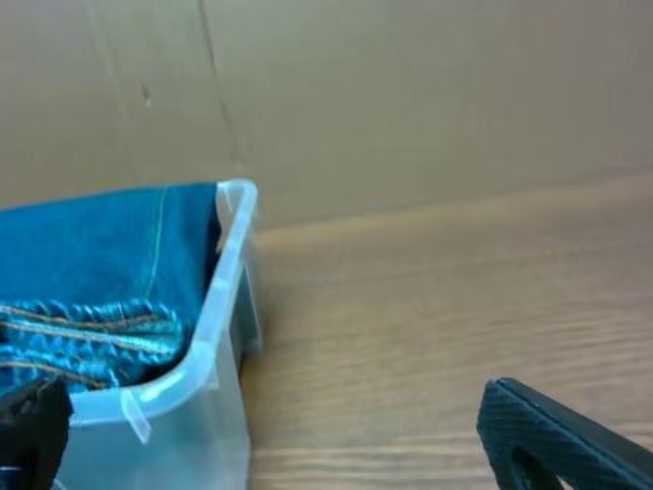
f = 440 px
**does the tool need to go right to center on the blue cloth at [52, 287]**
no

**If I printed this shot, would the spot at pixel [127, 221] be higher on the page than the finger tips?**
Yes.

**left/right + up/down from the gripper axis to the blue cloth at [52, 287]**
It's 16.7 centimetres to the left and 9.7 centimetres down in the gripper's frame.

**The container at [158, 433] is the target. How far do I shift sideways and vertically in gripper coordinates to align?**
The in-plane displacement from the gripper axis to the container at [158, 433] amounts to 5.7 centimetres to the left and 10.4 centimetres down.

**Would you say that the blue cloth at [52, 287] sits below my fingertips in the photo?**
No.

